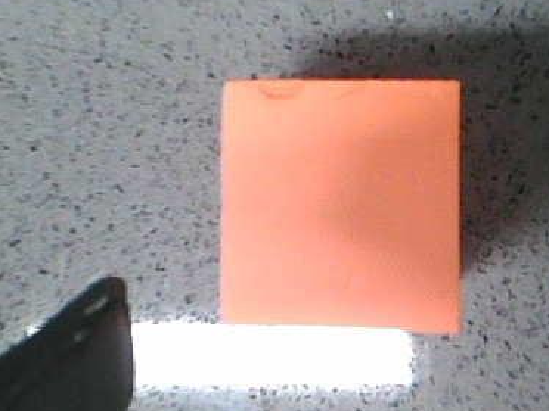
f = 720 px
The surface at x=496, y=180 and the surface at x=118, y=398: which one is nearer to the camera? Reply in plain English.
Out of the surface at x=496, y=180 and the surface at x=118, y=398, closest to the camera is the surface at x=118, y=398.
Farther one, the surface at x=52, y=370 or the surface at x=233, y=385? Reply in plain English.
Comparing the surface at x=233, y=385 and the surface at x=52, y=370, the more distant object is the surface at x=233, y=385.
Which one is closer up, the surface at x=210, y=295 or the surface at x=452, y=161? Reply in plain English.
In this photo, of the surface at x=210, y=295 and the surface at x=452, y=161, the one closer to the camera is the surface at x=452, y=161.
